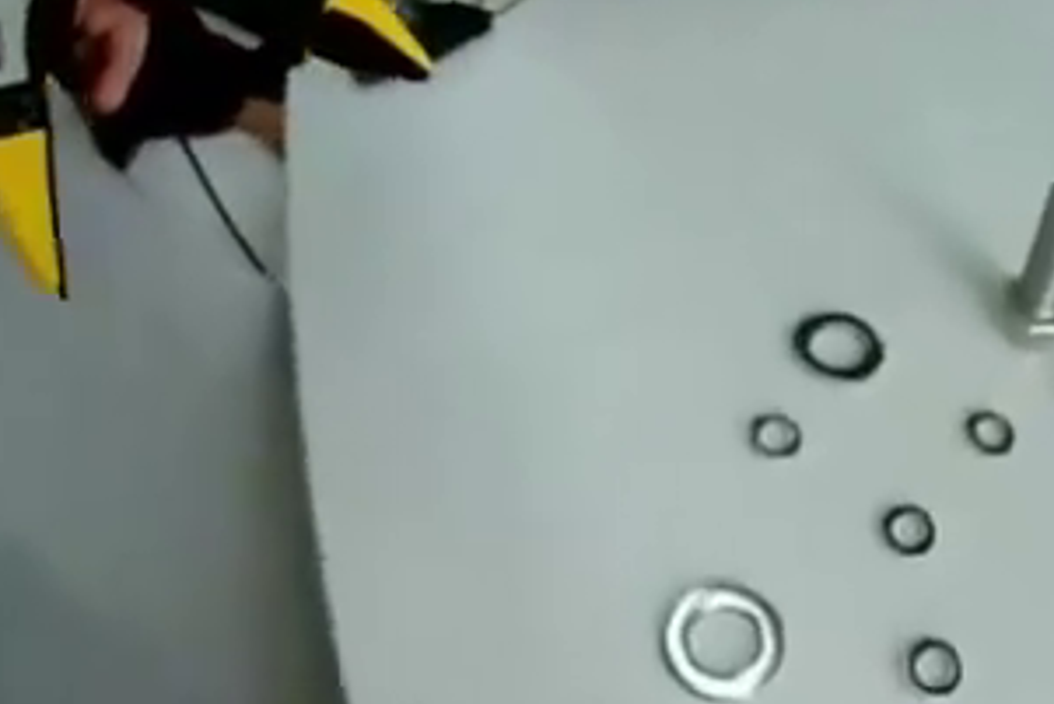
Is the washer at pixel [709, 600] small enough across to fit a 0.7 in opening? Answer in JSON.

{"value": false}

